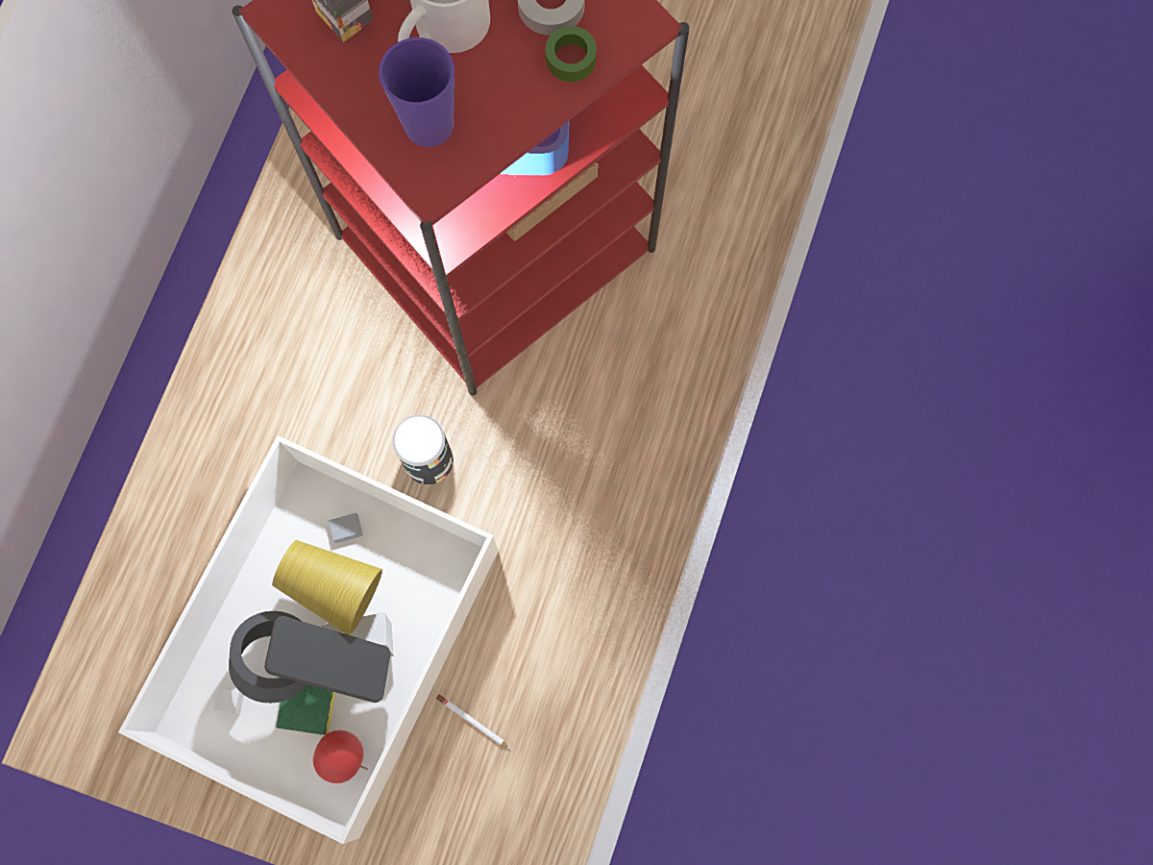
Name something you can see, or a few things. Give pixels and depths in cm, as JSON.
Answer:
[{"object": "cup", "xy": [420, 82], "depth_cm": 122.4}]

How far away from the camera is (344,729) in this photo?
1670 millimetres

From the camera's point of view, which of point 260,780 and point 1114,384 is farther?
point 1114,384

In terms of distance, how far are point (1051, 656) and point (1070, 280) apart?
711 millimetres

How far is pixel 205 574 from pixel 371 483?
0.749ft

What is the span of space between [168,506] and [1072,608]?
1.554 meters

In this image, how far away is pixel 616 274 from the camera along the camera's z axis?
1814mm

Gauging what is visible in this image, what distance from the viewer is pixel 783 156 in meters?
1.867

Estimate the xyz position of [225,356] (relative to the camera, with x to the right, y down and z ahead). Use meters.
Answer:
(-0.481, -0.105, 1.794)

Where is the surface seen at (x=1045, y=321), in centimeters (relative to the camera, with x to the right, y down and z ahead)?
(88.1, -20.8, 245.9)

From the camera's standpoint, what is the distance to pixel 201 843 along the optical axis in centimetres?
223.2

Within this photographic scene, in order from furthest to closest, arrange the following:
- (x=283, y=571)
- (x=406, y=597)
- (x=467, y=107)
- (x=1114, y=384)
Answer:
1. (x=1114, y=384)
2. (x=406, y=597)
3. (x=283, y=571)
4. (x=467, y=107)

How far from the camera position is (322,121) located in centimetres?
141.0

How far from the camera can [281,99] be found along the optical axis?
4.760 feet

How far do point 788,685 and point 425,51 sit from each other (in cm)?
145.6

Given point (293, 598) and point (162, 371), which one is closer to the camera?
point (293, 598)

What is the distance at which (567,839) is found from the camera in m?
1.640

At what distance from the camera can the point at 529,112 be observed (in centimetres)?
125.9
